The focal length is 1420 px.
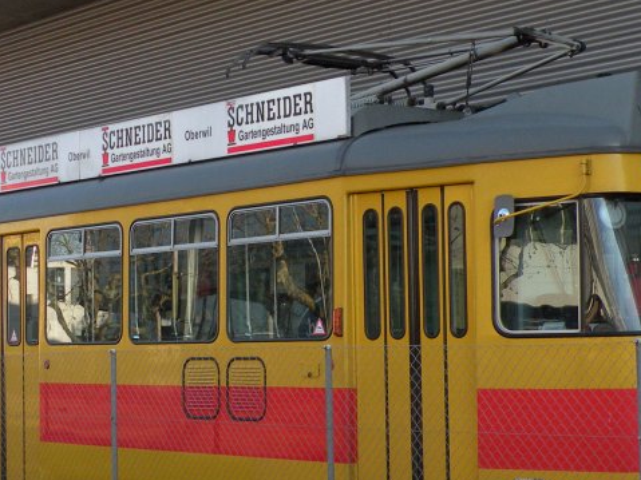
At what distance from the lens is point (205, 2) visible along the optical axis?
18132mm

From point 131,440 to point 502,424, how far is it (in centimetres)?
393

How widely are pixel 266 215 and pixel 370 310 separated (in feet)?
4.37

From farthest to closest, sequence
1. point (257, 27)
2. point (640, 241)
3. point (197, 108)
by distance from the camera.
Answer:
point (257, 27)
point (197, 108)
point (640, 241)

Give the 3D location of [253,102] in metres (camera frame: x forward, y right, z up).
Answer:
(11.81, -0.56, 1.14)

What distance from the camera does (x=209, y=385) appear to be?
11505 mm

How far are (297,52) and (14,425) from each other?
4702 mm

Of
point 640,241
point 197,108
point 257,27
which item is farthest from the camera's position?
point 257,27

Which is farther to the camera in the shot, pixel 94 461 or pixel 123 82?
pixel 123 82

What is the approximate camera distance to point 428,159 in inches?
401

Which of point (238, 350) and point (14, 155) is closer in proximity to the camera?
point (238, 350)

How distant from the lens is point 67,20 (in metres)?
20.4

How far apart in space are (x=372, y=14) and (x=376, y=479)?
7035mm

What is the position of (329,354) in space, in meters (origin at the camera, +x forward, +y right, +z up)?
(9.64, 0.06, -0.78)

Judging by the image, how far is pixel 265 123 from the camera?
11.7m

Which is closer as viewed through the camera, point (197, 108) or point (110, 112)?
point (197, 108)

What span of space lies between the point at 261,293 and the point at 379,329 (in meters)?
1.23

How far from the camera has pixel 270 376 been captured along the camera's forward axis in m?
11.0

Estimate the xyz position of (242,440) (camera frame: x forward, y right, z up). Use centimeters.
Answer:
(1118, -61, -158)

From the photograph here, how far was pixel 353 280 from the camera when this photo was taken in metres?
10.4

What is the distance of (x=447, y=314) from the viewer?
32.8 ft

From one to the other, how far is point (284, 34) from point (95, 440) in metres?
6.34

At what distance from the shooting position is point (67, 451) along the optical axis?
1297 cm
